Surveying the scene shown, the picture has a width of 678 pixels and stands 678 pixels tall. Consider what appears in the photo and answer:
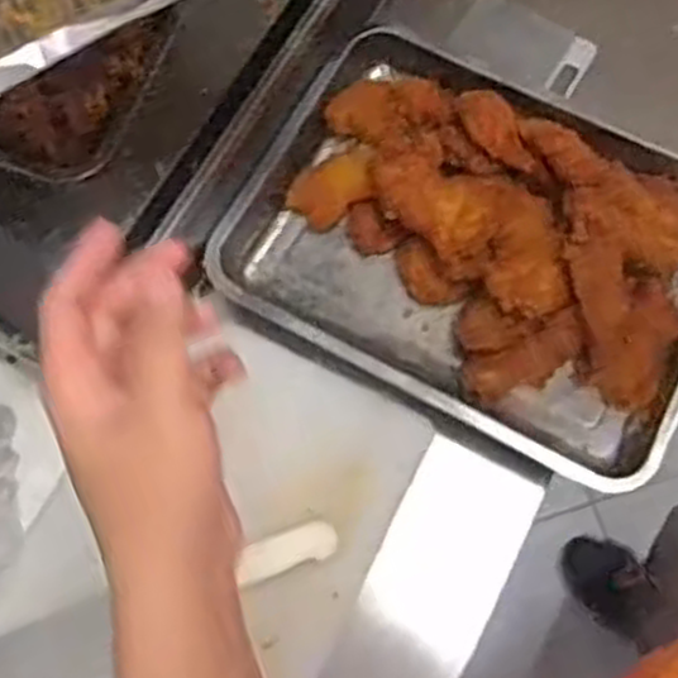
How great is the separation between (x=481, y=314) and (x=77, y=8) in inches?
15.46

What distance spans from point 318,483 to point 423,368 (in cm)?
20.9

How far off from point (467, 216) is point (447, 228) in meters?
0.018

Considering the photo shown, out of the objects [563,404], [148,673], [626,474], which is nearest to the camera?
[148,673]

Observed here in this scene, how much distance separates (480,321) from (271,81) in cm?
25.7

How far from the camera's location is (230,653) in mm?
428

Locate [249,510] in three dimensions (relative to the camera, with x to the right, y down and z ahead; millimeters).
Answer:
(-83, 158, 979)

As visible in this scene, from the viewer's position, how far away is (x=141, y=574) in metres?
0.410

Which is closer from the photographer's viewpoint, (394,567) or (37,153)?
(37,153)

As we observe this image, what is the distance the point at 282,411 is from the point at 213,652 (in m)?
0.566

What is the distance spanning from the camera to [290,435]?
0.982 meters

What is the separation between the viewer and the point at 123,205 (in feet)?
2.586

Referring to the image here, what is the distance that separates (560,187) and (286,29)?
25.5cm

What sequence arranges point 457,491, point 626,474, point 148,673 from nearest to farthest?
point 148,673 < point 626,474 < point 457,491

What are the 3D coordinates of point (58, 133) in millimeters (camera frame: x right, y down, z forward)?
(-207, -154, 740)

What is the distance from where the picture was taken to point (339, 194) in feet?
2.768

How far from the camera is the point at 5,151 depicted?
0.727 metres

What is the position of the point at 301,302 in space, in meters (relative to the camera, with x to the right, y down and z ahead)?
(-0.031, -0.033, 0.852)

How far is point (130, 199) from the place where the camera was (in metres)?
0.789

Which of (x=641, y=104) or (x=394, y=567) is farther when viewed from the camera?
(x=394, y=567)

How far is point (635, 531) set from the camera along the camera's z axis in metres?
1.486

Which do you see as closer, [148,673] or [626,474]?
[148,673]

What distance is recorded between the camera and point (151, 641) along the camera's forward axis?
408 millimetres
